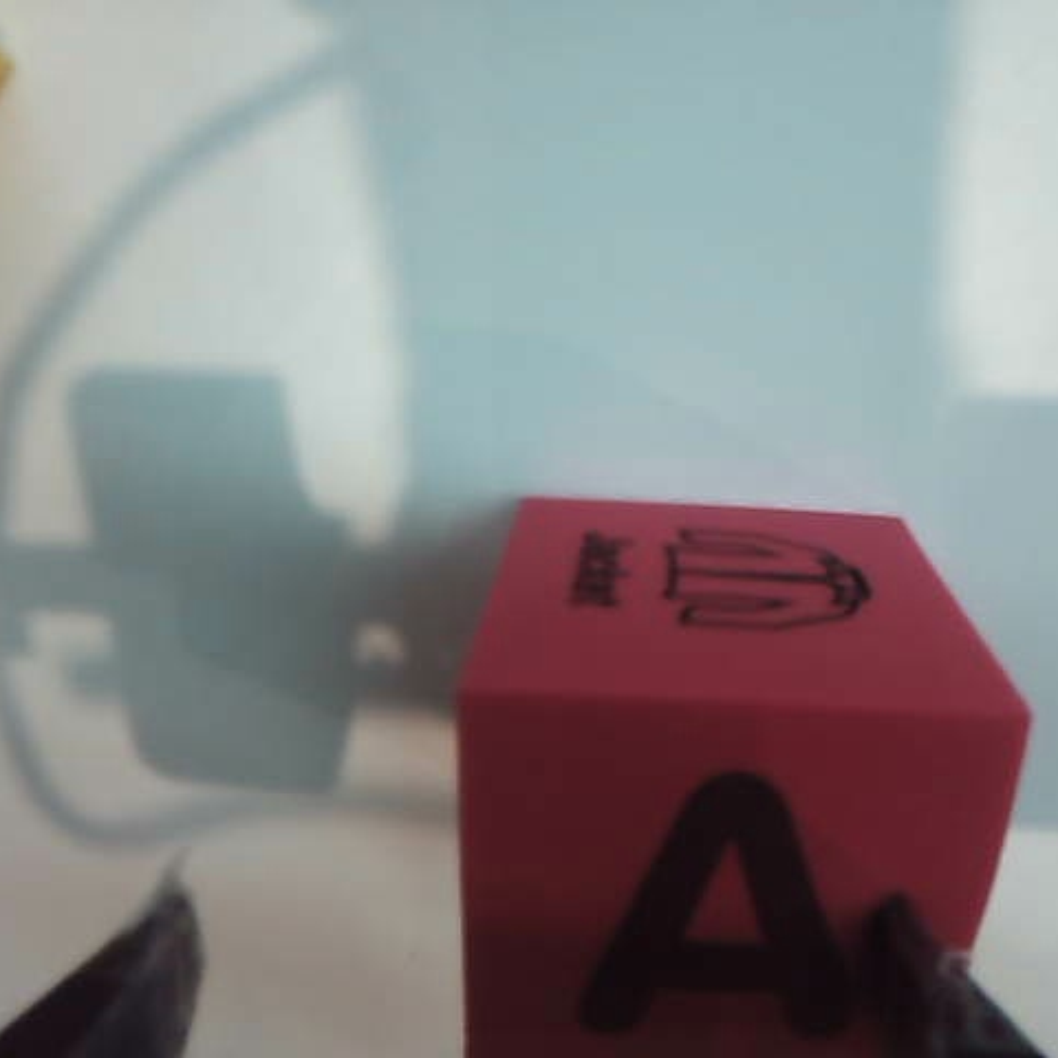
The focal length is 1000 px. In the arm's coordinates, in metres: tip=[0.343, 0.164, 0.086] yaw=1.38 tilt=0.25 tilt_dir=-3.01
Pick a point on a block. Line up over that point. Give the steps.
Block: pixel (737, 772)
Going straight down, the gripper lands at: (536, 907)
Offset right in the image ≈ 0.018 m
Offset up in the image ≈ 0.016 m
Image right, in the arm's axes = (cos(yaw), sin(yaw)) = (cos(1.38), sin(1.38)) = (0.190, 0.982)
Image up, in the arm's axes = (-sin(yaw), cos(yaw)) = (-0.982, 0.190)
Move = offset right × image right + offset up × image up = 0.018 × (0.190, 0.982) + 0.016 × (-0.982, 0.190) = (-0.012, 0.021) m
New position = tip + move = (0.343, 0.164) + (-0.012, 0.021) = (0.331, 0.185) m
Distance to move = √((-0.012)² + 0.021²) = 0.024 m
Lined up before the move (within 0.02 m)? 0.024 ≥ 0.02, so no
